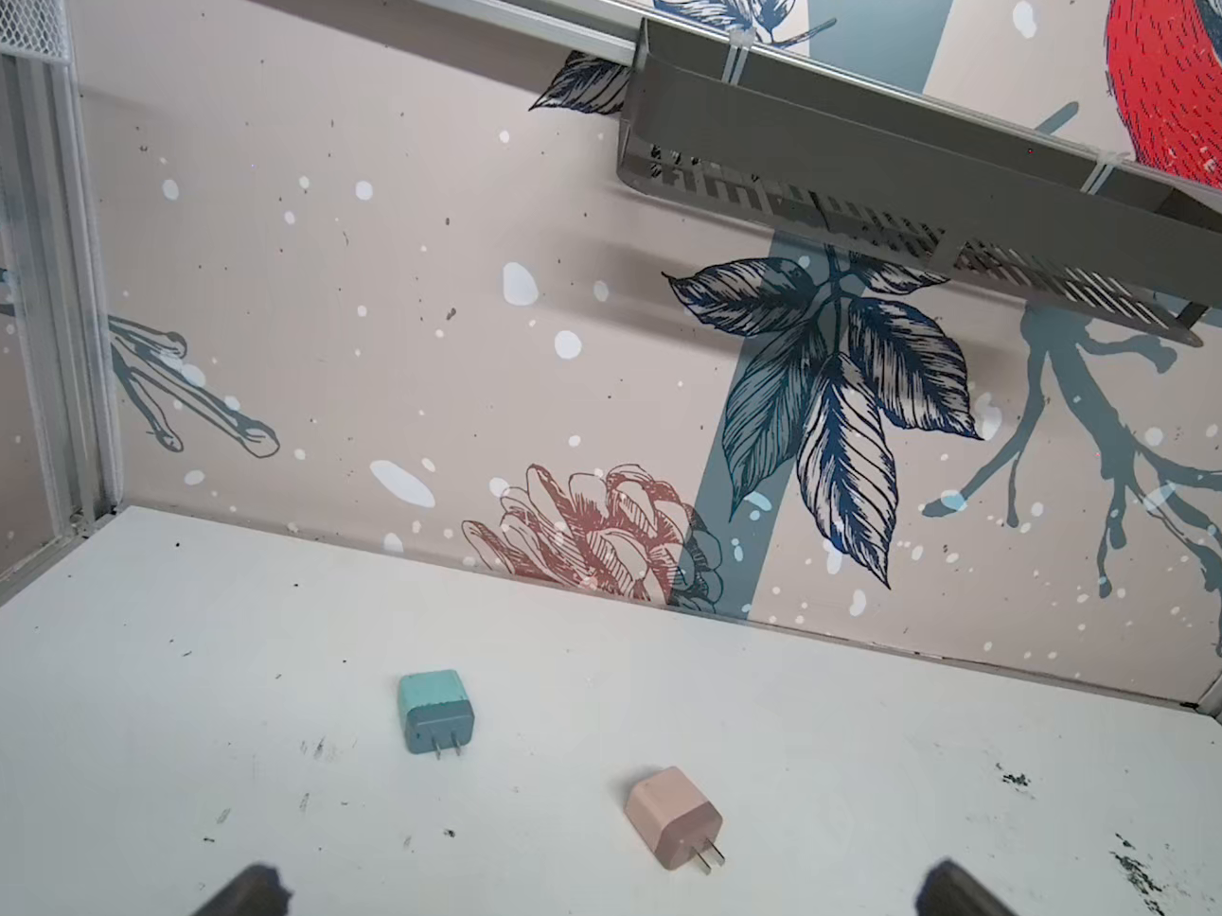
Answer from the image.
Please check if the teal plug's width goes beyond 1 inch.
Yes

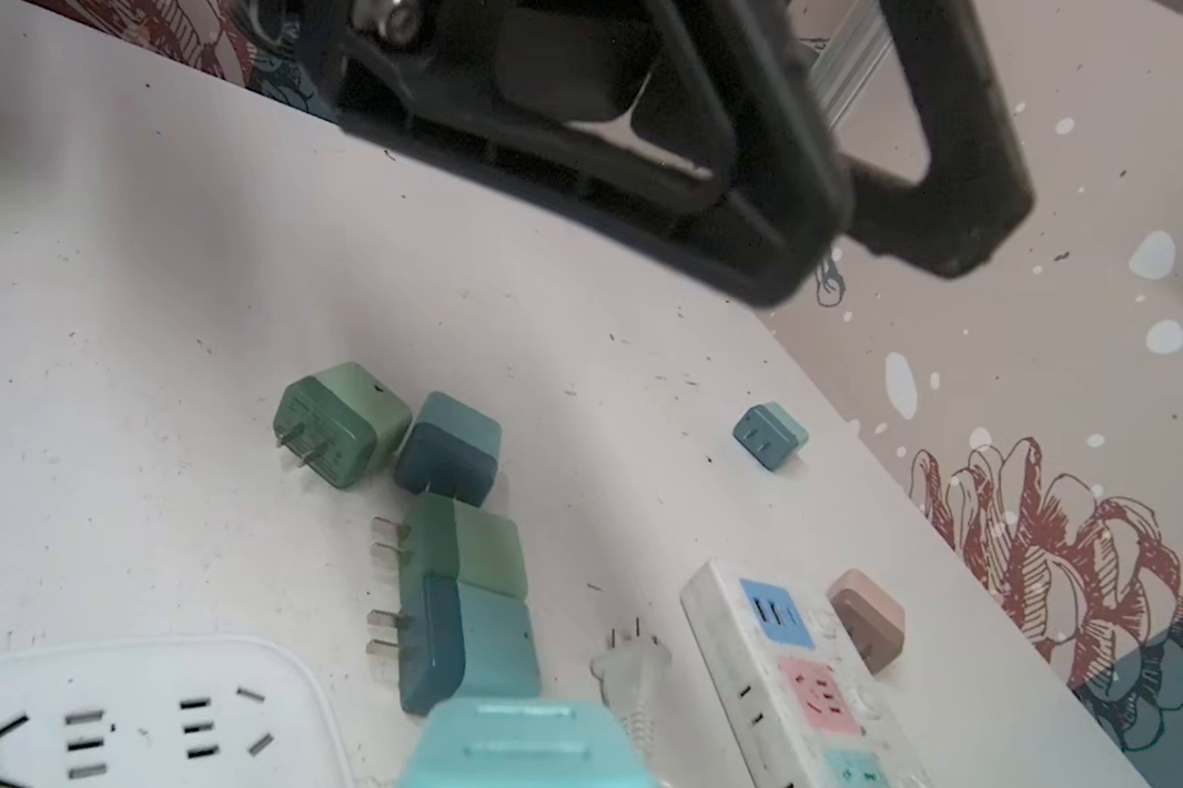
Please check if the green plug near (342, 423)'s width goes beyond 1 inch.
Yes

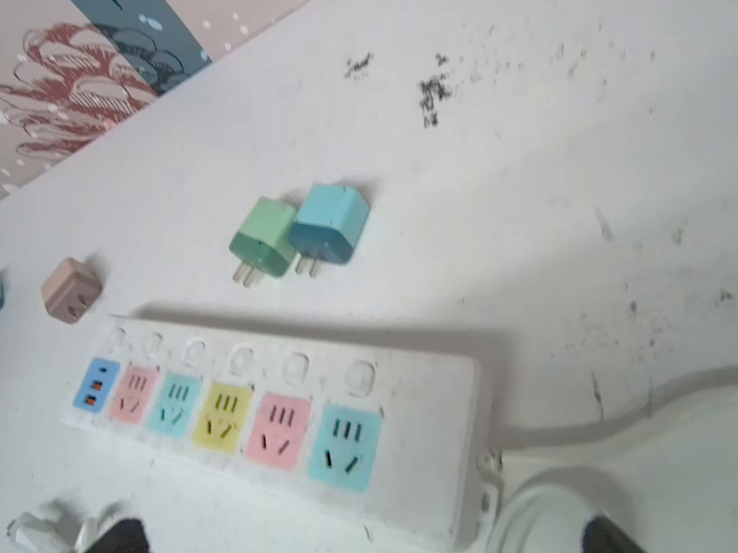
Please check if the blue socket block near (330, 219)'s width goes beyond 0.9 inches.
Yes

